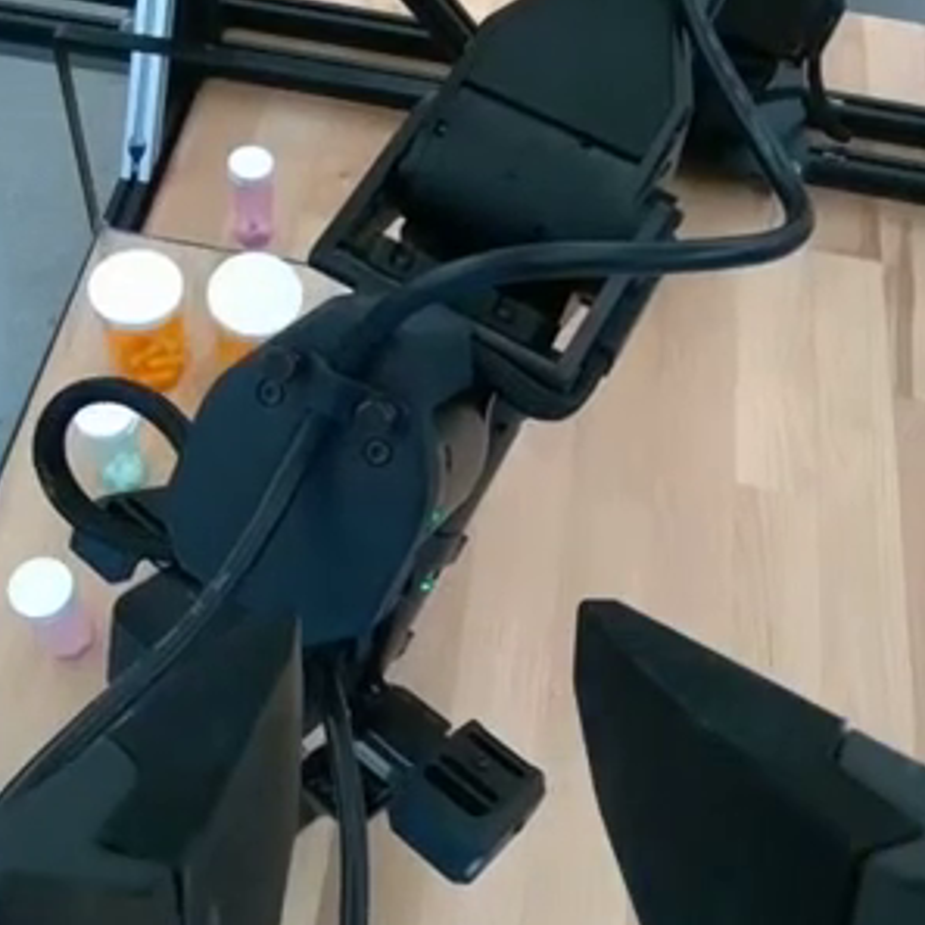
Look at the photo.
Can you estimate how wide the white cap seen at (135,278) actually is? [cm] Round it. 4 cm
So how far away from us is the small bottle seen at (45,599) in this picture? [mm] 414 mm
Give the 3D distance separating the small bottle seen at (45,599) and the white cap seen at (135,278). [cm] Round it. 17 cm
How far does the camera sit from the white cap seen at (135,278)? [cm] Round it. 49 cm
